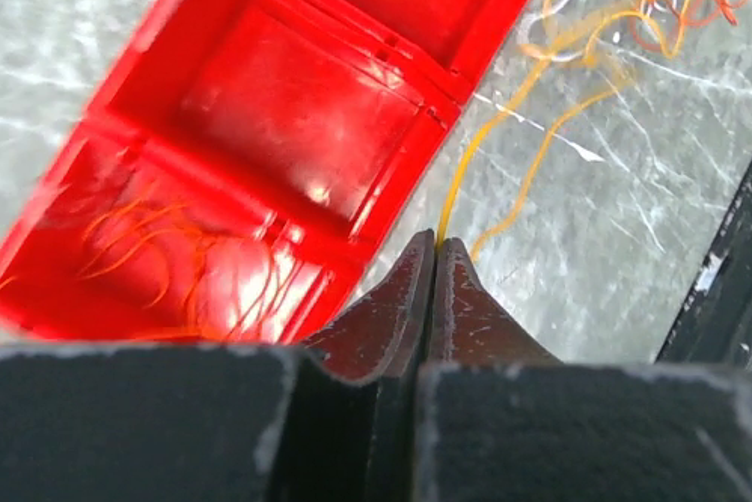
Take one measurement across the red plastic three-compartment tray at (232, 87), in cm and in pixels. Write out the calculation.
Real span ≈ 18.0 cm
Edges: (138, 29), (407, 196)
Apparent span = √((407 - 138)² + (196 - 29)²) = 317 px
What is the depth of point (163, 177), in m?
0.329
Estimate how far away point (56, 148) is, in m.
0.395
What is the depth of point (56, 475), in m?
0.030
